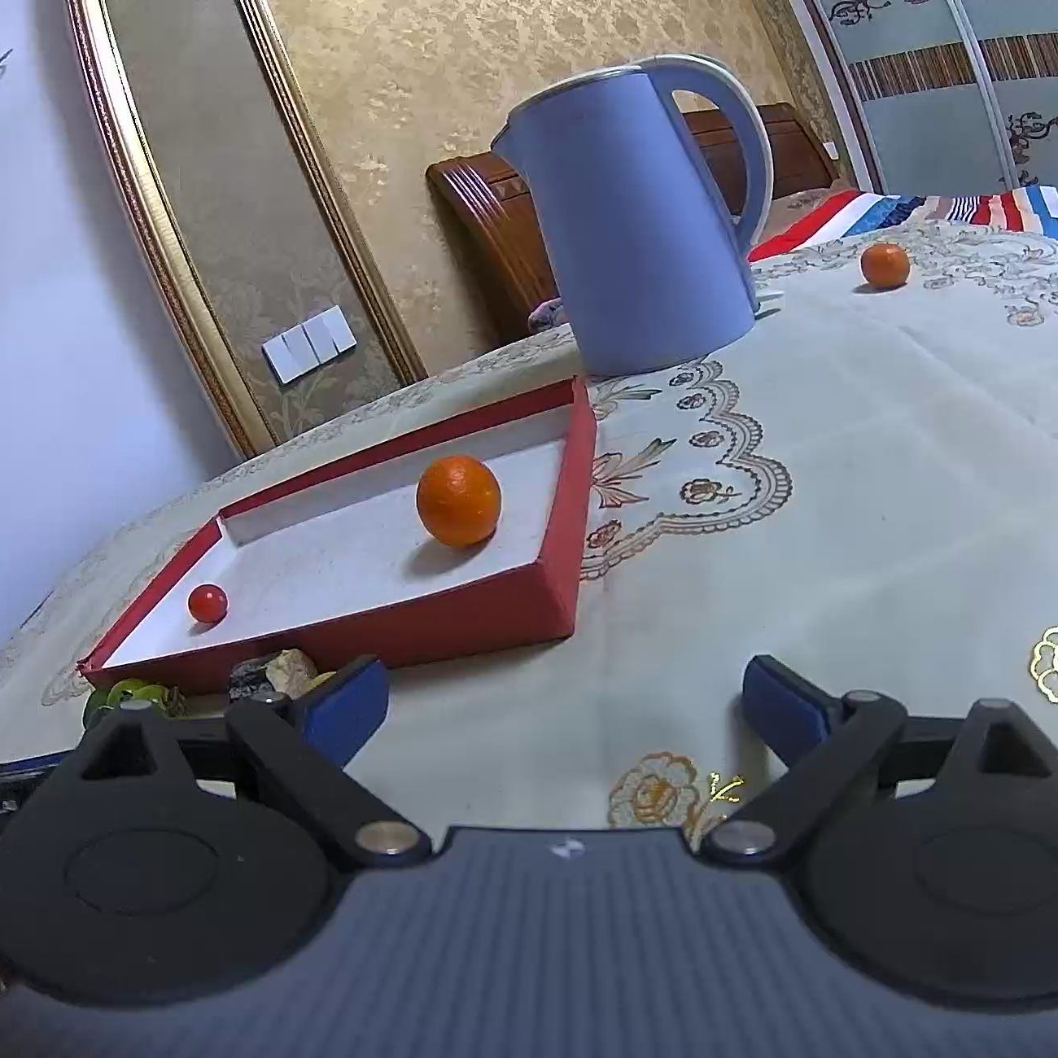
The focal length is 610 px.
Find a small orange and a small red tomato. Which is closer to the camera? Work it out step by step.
Small orange: pixel (458, 494), depth ≈ 27.7 cm
Small red tomato: pixel (209, 604), depth ≈ 33.8 cm
Depths: 27.7 < 33.8
Closer: small orange
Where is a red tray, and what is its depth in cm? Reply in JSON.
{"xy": [327, 563], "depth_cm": 35.2}
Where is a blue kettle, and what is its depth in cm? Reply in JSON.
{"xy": [644, 240], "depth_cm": 40.6}
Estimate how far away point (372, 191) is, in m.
1.13
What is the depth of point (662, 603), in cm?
21.2
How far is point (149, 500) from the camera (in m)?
0.98
